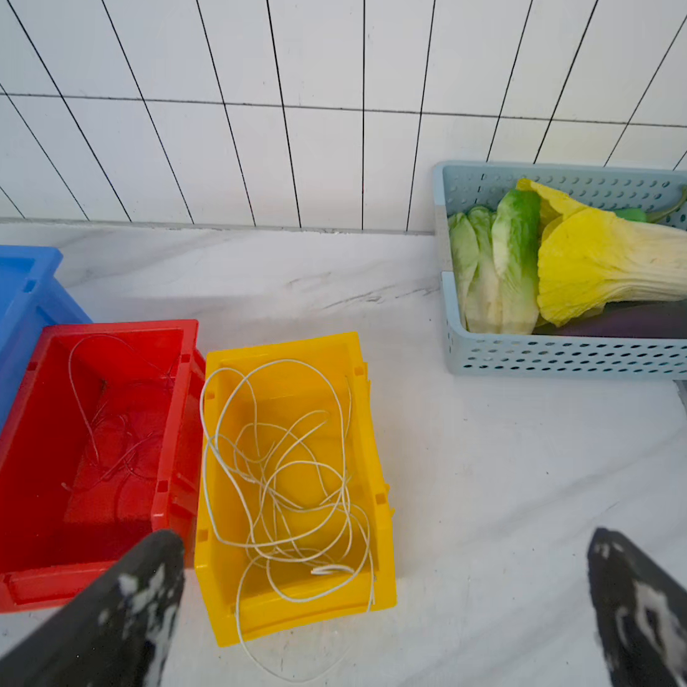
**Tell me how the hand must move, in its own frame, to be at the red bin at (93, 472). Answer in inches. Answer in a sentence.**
In the end effector's own frame, reaching the red bin at (93, 472) takes a move of 9.7 inches left, 7.0 inches down and 7.6 inches forward.

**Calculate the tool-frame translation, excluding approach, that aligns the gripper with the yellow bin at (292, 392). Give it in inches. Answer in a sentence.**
The gripper should go 3.5 inches left and 5.7 inches down.

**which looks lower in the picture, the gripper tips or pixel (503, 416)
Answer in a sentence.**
The gripper tips are lower in the picture.

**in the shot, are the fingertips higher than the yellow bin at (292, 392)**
Nope.

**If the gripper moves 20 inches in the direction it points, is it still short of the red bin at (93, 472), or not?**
Nope

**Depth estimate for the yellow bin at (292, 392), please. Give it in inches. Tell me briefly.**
Estimated at 15.2 inches.

